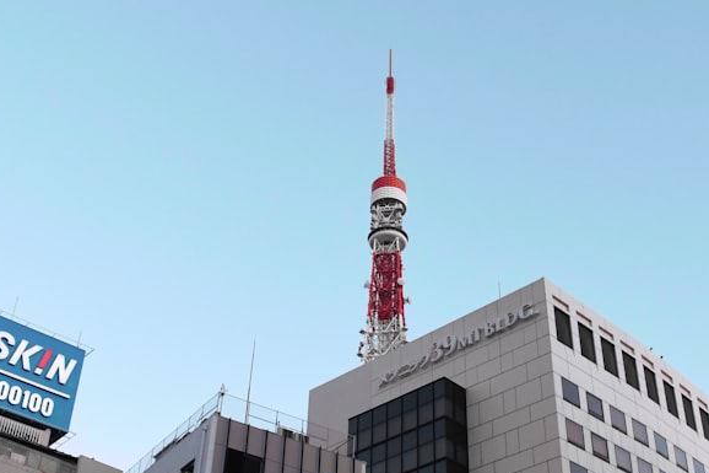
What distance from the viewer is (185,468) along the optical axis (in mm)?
68349

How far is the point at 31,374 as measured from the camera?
7867 cm

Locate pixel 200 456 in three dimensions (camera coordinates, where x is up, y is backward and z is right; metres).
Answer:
(-14.92, -66.34, -10.40)

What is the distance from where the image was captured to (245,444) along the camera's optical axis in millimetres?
68036

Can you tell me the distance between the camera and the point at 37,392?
3084 inches

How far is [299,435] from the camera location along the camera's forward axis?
7373cm

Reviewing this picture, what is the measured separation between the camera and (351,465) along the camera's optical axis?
73618 mm

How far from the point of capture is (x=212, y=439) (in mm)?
66416

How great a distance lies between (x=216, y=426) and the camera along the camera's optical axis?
6694cm

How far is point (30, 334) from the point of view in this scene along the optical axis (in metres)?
80.3
